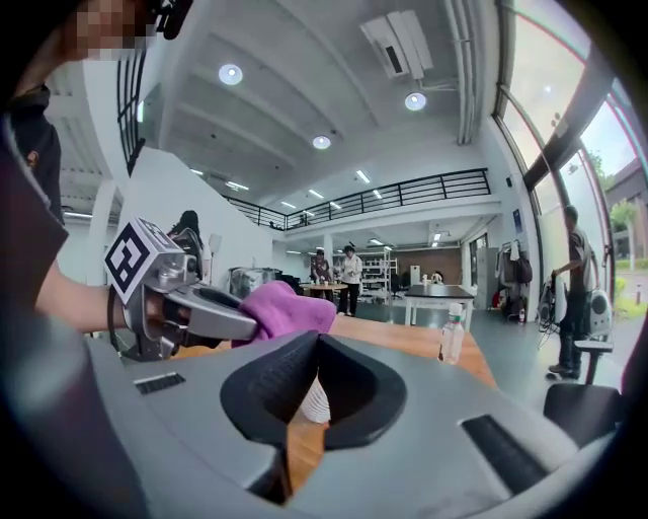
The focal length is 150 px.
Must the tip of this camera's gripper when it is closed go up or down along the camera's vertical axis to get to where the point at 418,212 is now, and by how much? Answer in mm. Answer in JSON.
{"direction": "up", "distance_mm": 1272}

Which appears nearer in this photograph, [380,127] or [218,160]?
[380,127]

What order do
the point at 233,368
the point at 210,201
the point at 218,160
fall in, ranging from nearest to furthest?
the point at 233,368
the point at 210,201
the point at 218,160

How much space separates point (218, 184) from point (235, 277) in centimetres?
516.2

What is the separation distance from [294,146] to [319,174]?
1250 mm

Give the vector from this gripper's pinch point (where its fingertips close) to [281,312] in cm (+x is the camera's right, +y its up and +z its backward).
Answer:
(-3.4, -0.7, -5.4)

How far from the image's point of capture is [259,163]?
4828mm

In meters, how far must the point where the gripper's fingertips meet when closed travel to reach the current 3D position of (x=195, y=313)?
0.11

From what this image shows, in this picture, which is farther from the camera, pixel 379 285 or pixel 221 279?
pixel 379 285

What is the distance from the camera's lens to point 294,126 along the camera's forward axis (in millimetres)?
3485

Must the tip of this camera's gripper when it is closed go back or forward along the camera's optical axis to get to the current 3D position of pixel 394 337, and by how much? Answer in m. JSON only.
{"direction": "forward", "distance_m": 0.514}

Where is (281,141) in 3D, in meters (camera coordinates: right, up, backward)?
(-1.164, 3.663, -4.023)

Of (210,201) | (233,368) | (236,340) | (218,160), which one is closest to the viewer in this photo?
(233,368)

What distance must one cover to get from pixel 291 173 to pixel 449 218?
5.21 m

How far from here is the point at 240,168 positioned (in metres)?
4.94

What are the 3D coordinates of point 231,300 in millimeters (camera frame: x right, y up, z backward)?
(-117, -56, -184)

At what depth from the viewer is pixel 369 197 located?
4.49 meters

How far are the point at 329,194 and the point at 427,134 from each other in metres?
3.75

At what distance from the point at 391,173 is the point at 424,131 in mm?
1616

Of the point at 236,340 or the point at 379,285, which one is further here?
the point at 379,285

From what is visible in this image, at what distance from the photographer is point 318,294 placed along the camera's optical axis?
2999 millimetres

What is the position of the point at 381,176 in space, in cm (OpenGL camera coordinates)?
(188.2, 249.0, -414.8)

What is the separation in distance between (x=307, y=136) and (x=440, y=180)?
3.98 meters

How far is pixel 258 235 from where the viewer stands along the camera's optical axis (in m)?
4.28

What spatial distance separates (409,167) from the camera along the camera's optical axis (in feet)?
11.92

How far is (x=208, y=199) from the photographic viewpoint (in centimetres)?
307.7

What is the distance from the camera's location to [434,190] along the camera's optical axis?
331.6 centimetres
